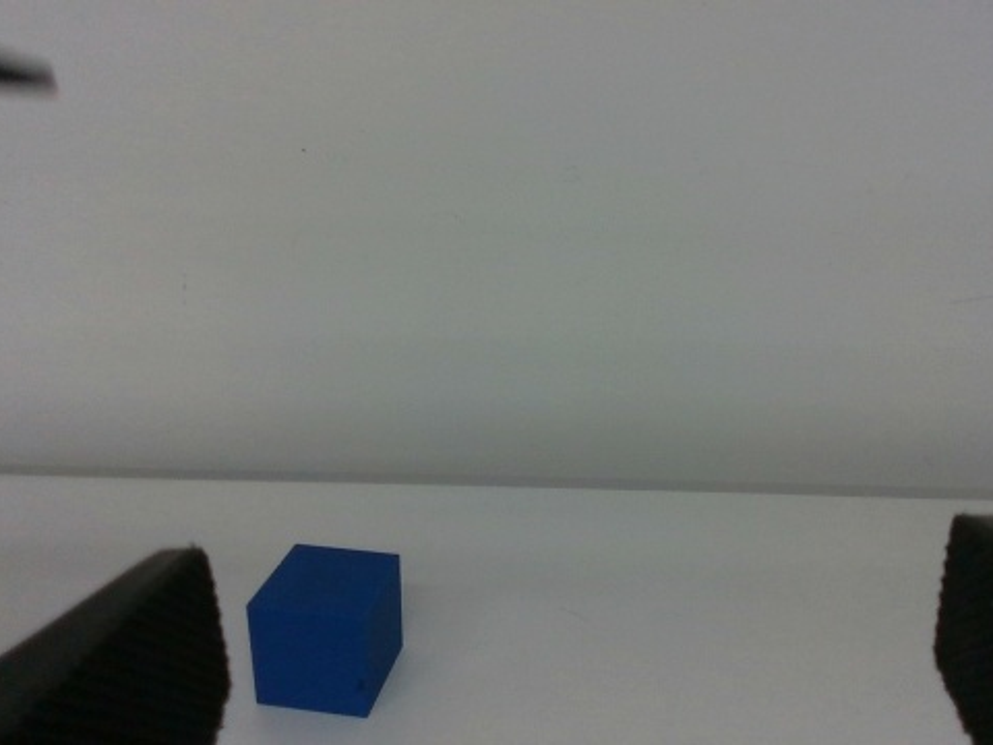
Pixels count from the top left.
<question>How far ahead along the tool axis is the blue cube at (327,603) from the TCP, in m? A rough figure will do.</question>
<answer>Approx. 0.25 m.</answer>
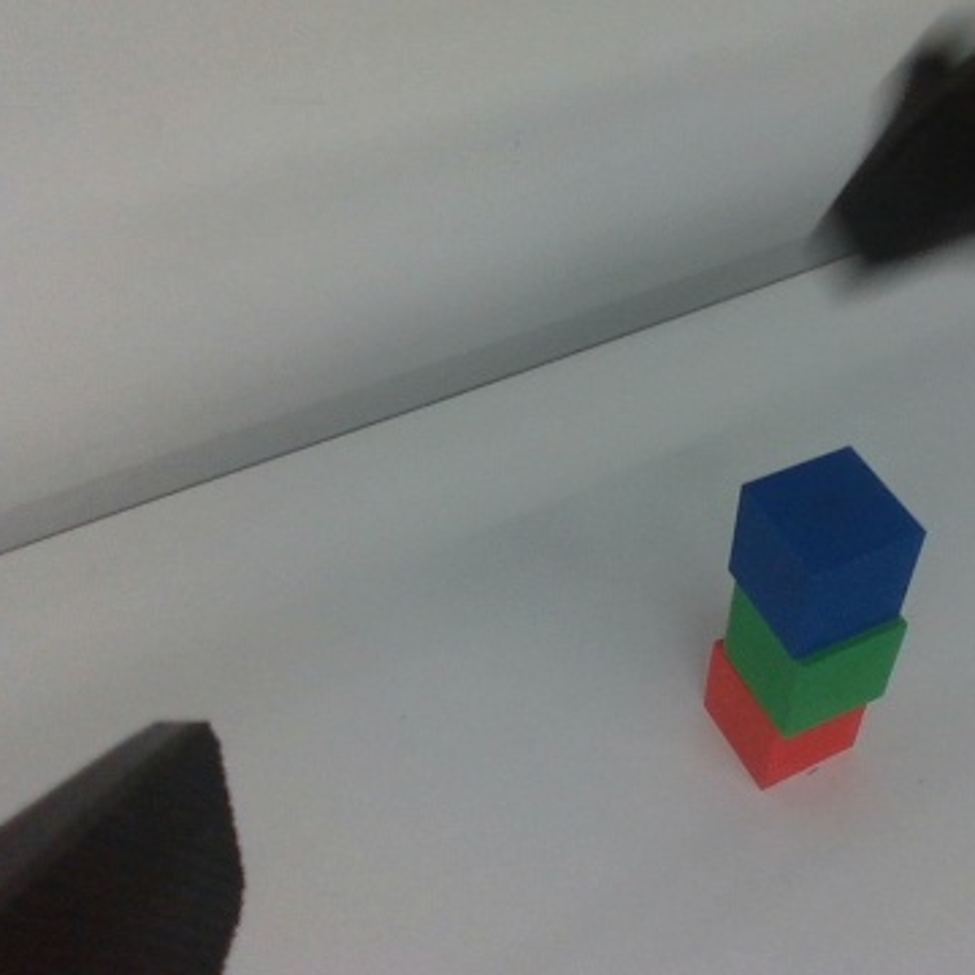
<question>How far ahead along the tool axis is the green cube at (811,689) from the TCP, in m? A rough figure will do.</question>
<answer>Approx. 0.31 m.</answer>
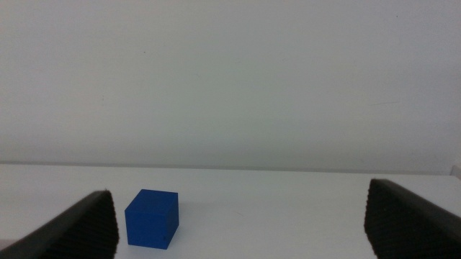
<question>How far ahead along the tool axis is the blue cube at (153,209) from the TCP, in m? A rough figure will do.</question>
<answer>Approx. 0.25 m.</answer>
